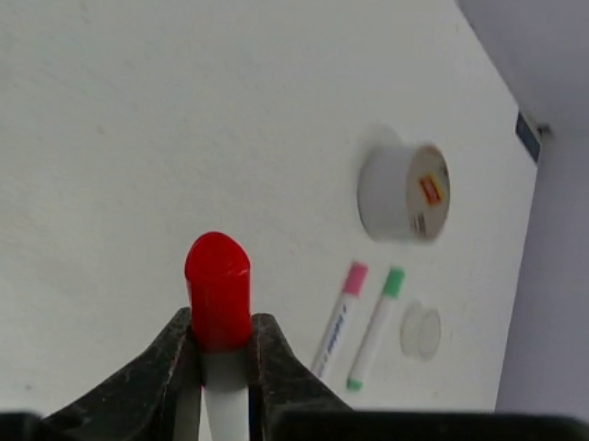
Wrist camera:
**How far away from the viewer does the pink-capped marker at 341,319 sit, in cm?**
It's about 45.1 centimeters away.

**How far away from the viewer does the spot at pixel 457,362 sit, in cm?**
It's about 64.9 centimeters away.

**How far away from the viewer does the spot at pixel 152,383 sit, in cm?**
It's about 8.9 centimeters away.

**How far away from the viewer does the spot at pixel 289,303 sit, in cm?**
It's about 41.0 centimeters away.

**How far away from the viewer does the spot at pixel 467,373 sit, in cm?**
It's about 67.3 centimeters away.

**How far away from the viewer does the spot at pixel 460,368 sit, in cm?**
It's about 65.4 centimeters away.

